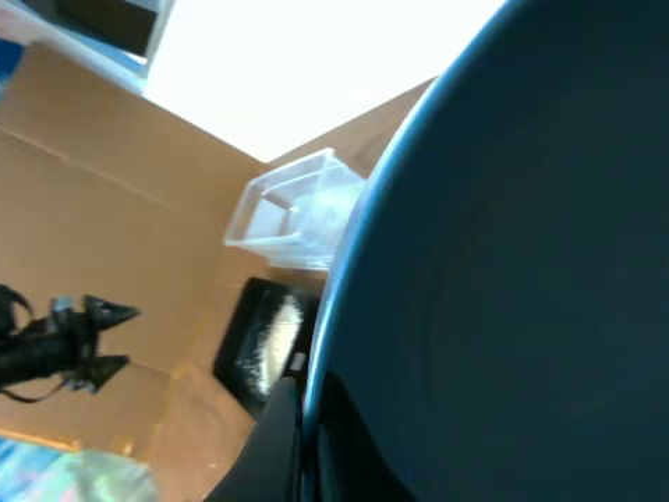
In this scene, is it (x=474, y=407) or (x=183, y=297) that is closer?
(x=474, y=407)

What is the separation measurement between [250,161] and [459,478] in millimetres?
1162

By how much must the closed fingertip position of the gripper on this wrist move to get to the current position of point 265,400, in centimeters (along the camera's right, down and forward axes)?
(-9.4, 18.5, 56.2)

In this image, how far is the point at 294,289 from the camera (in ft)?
2.387

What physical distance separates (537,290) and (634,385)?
5.1cm

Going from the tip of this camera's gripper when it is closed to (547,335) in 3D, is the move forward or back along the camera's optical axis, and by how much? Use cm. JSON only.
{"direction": "forward", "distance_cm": 4.1}

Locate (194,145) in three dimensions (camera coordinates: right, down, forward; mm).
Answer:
(-364, -272, 1144)

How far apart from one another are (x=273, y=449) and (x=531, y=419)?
0.105m

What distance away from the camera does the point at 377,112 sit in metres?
0.766

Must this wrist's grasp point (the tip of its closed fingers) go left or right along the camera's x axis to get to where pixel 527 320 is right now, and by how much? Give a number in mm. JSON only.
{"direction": "right", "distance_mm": 62}

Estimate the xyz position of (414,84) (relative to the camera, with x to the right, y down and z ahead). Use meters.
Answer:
(0.119, -0.251, 0.689)

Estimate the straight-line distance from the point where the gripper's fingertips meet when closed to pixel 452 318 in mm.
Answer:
52

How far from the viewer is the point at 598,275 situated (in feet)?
0.447

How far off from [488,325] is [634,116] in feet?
0.217

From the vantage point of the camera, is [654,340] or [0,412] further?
[0,412]

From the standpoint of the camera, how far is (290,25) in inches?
25.88

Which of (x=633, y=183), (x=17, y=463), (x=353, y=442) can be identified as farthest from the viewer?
(x=17, y=463)

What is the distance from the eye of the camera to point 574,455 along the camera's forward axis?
145 millimetres

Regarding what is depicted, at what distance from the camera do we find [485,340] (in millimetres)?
131

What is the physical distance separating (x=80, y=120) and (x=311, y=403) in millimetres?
1146

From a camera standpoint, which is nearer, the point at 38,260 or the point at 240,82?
the point at 240,82

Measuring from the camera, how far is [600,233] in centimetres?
13.3

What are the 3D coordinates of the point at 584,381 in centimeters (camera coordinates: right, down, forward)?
(7.6, 4.0, 14.3)

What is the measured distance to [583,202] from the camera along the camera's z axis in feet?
0.421

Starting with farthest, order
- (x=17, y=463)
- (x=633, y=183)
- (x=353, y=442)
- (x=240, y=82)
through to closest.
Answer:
1. (x=17, y=463)
2. (x=240, y=82)
3. (x=633, y=183)
4. (x=353, y=442)

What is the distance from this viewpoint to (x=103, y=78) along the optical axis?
1.033m

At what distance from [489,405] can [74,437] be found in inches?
44.89
